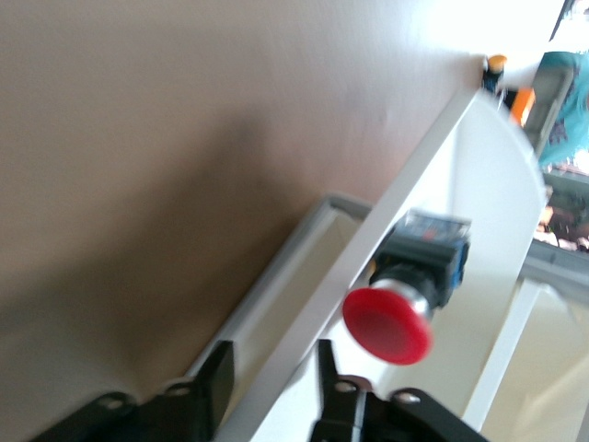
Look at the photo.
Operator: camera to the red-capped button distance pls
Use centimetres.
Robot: 13.9
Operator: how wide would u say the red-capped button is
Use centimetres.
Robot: 3.7
